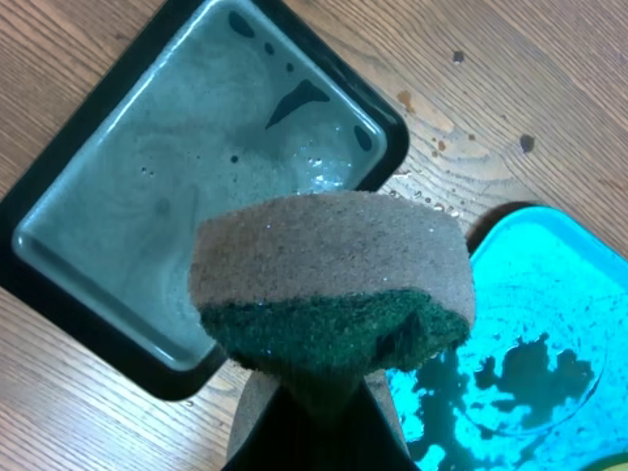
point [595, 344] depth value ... 375 mm.
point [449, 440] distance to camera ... 379 mm.
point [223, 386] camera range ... 357 mm.
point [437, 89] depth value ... 332 mm.
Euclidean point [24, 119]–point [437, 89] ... 311 mm.
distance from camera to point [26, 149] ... 315 mm.
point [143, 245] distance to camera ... 327 mm.
